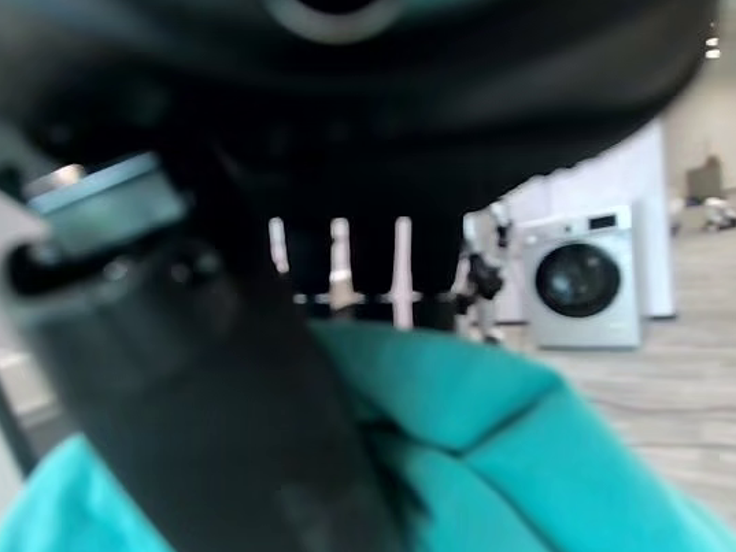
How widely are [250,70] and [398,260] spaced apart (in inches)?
2.73

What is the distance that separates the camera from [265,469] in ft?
0.164

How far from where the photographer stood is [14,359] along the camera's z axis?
0.206m

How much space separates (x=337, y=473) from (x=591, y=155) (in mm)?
61

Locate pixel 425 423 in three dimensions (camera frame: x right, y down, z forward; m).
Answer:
(0.009, 0.024, 0.065)

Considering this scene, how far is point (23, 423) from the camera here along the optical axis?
205mm

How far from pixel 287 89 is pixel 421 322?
79 mm

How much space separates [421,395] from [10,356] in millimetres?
235

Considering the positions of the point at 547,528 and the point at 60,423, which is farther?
the point at 60,423

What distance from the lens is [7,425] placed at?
199 millimetres

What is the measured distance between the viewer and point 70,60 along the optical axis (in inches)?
1.76

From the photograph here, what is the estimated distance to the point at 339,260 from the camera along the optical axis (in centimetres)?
12.4

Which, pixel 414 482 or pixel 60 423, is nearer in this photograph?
pixel 414 482

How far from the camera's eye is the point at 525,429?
0.065 meters

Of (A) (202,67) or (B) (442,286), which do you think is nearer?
(A) (202,67)

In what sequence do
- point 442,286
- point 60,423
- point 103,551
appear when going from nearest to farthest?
point 103,551 → point 442,286 → point 60,423

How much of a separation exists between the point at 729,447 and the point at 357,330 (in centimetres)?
188.1

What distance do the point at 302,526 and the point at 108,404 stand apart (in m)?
0.028

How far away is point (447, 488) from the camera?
0.061m

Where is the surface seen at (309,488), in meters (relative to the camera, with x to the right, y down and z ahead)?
(-0.008, 0.027, 0.051)

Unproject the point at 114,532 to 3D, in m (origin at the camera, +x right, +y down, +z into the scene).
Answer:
(-0.044, 0.045, 0.069)

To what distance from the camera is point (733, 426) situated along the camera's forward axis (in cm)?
146.0

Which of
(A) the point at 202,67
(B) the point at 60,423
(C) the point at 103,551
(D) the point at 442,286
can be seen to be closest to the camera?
(A) the point at 202,67
